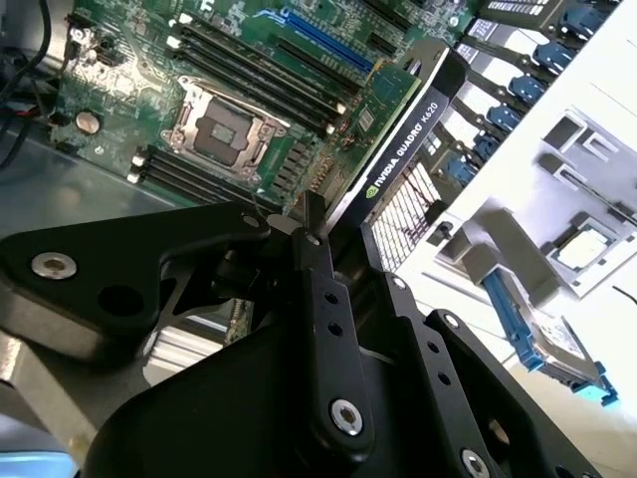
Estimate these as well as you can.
the depth at the surface at (243, 139)? (Unit: inches) Roughly is fine. Number only.
Answer:
15
I want to know how far the surface at (502, 356) is from the camera. (Unit: inches) Roughly is fine. Number only.
Answer:
23
Distance from the surface at (441, 270) to the surface at (502, 356)? (Unit: inches) Roughly is fine. Number only.
Answer:
8
So how far away from us is the surface at (628, 188) in this picture? (Unit: inches) Roughly is fine. Number only.
Answer:
16
How far is the surface at (441, 270) from me, looking through this camera? (Unit: inches) Roughly is fine. Number only.
Answer:
19
Compute the norm of the vector from the surface at (243, 139) to the surface at (628, 188). (Unit: inches) Roughly is fine. Number only.
Answer:
16
